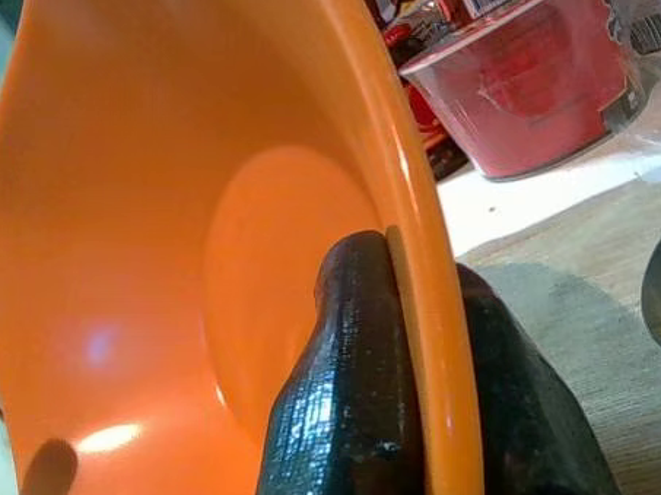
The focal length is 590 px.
Question: Nearer to camera: the red noodle bowl at (536, 89), or the spot at pixel (9, 282)?
Answer: the spot at pixel (9, 282)

Question: I want to know how far the spot at pixel (213, 432) is from the camera.
Answer: 185 mm

Question: Does the spot at pixel (518, 248) appear closer to the camera than the spot at pixel (92, 218) in this picture? Reply YES or NO.
Answer: NO

